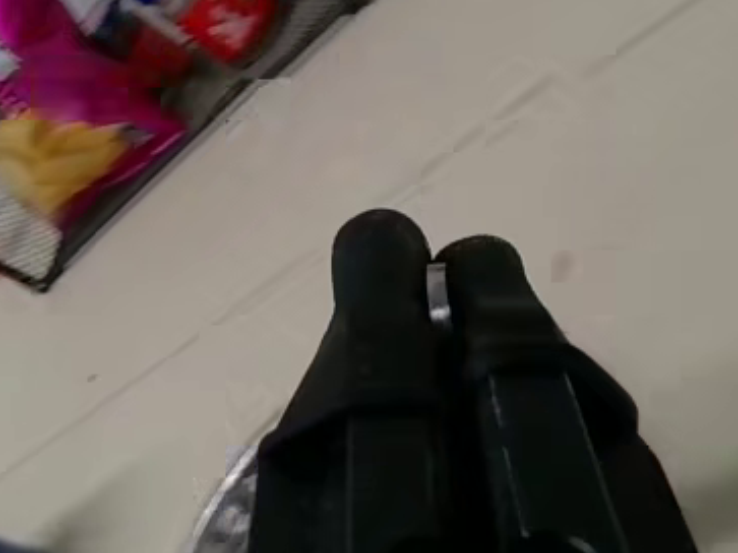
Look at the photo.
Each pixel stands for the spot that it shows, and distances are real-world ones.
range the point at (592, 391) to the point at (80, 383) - 40.6 centimetres
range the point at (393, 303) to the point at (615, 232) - 14.3 centimetres
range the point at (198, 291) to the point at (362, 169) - 11.1 centimetres
